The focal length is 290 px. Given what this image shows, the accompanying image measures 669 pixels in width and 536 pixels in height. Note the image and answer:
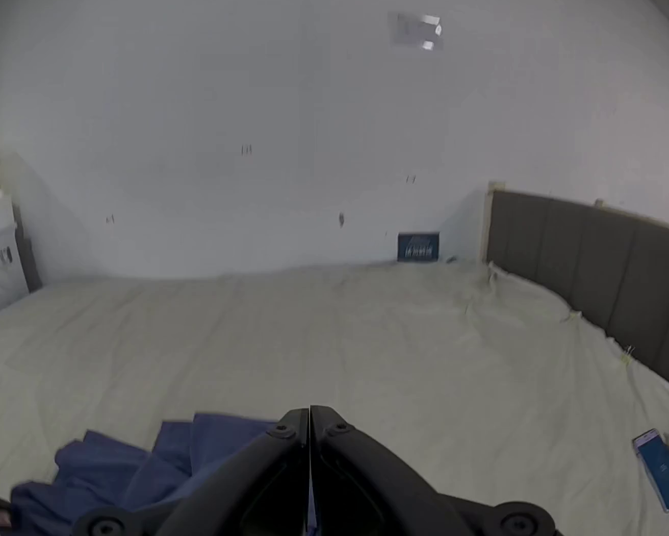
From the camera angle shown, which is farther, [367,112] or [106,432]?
[367,112]

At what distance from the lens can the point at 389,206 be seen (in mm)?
1096

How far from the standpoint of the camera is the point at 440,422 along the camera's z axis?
14.39 inches

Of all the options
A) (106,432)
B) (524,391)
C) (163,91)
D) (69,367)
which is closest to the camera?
(106,432)

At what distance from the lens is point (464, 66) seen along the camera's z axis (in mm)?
945

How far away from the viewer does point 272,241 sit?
109.4 centimetres

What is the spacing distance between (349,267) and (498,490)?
862mm

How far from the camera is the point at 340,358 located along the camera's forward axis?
0.525m

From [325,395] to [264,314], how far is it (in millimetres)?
329

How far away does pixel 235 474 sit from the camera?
2.27 inches

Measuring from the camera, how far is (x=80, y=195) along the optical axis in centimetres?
94.4

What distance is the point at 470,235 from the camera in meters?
1.157

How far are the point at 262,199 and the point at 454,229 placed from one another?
30.74 inches

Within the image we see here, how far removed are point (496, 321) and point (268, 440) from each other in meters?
0.671

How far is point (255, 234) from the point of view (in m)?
1.080

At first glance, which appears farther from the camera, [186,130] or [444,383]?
[186,130]

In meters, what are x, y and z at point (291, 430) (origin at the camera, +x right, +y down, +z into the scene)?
(-0.013, 0.052, 0.083)

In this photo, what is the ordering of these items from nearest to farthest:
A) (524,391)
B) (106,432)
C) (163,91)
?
1. (106,432)
2. (524,391)
3. (163,91)

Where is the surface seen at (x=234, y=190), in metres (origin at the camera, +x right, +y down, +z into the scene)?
(-0.370, -0.296, 1.024)

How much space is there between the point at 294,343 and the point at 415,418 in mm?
291

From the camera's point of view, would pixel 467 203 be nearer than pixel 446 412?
No

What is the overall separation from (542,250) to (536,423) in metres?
0.586

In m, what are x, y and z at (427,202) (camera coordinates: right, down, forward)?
(0.369, -0.261, 1.104)
